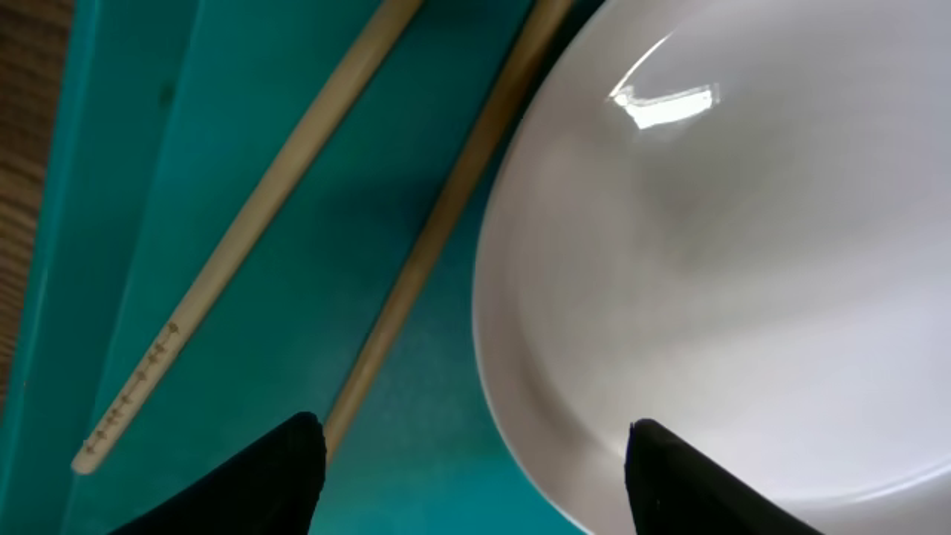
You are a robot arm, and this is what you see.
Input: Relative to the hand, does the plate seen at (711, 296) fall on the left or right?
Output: Right
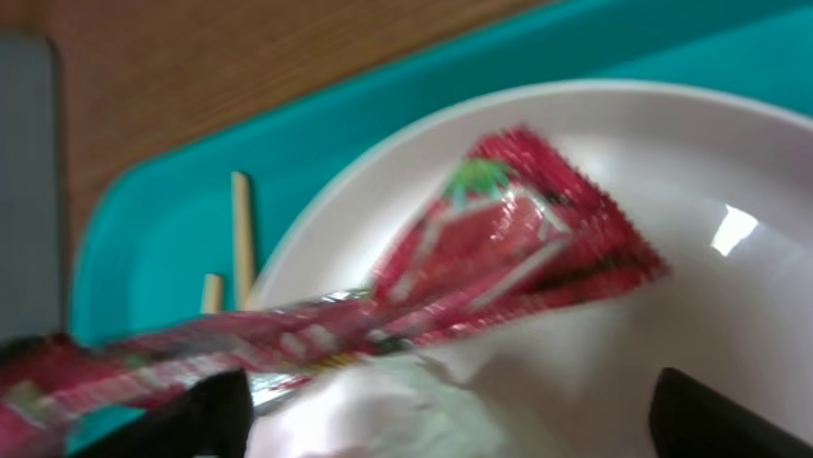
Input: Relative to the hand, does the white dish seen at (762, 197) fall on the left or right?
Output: Right
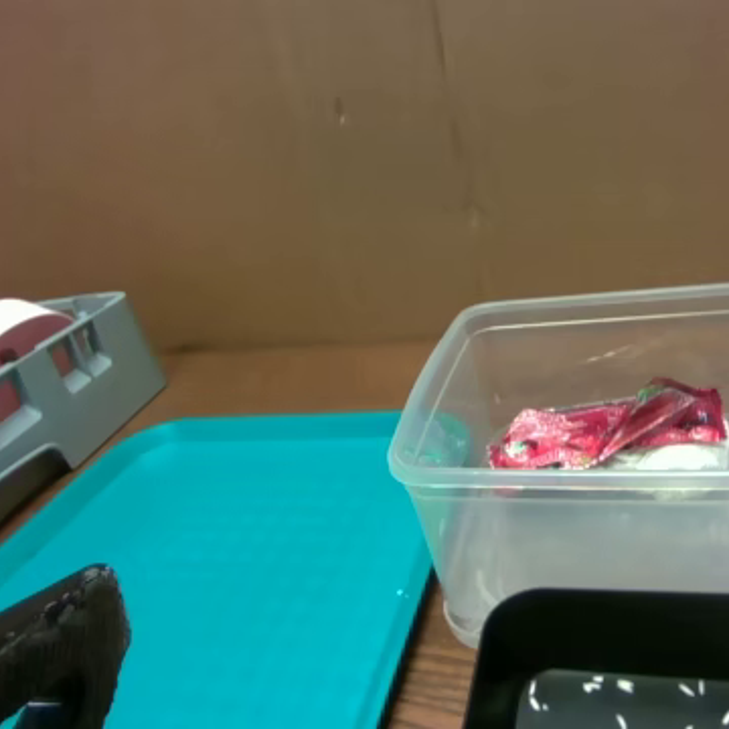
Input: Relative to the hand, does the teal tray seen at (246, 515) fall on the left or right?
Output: Left
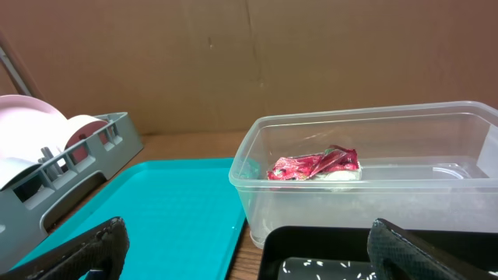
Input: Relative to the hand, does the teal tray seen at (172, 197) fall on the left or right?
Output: Left
